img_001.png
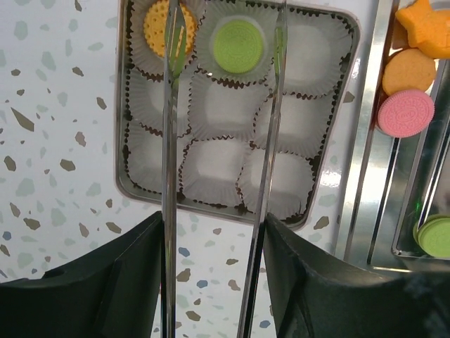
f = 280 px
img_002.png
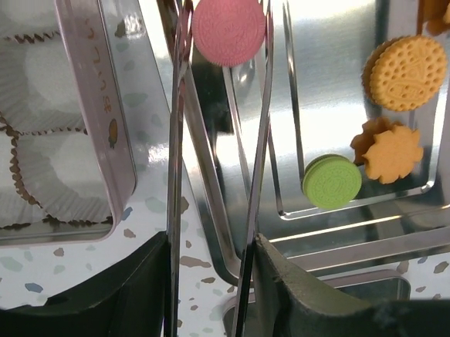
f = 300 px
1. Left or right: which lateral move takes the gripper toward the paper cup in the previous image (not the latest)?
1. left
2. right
2
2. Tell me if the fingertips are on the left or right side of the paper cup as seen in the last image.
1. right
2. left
1
